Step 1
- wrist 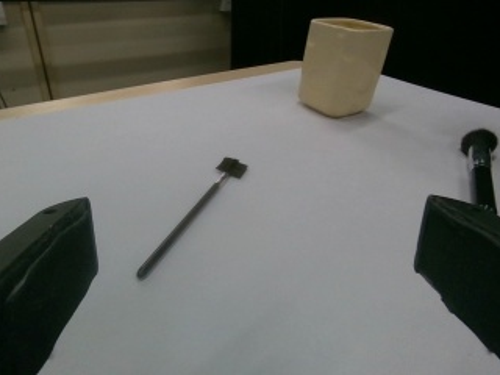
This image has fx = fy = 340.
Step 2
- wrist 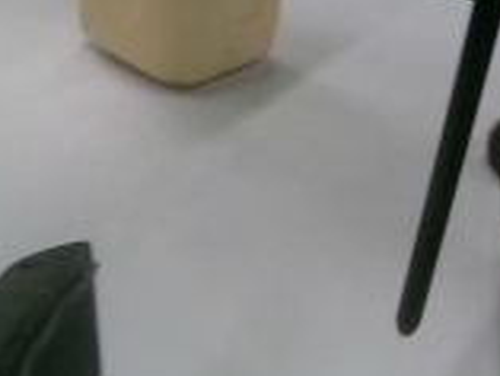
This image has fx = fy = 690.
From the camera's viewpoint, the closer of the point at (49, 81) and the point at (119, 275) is the point at (119, 275).
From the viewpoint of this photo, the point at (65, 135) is 0.293 m away.
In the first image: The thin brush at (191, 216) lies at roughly 0.258 m from the camera.
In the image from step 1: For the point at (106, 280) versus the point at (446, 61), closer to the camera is the point at (106, 280).
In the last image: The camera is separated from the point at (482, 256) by 0.266 m.
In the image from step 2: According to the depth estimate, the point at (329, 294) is 0.236 m from the camera.
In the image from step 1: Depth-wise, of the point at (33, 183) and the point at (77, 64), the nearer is the point at (33, 183).
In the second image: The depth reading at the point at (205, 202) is 0.268 m.
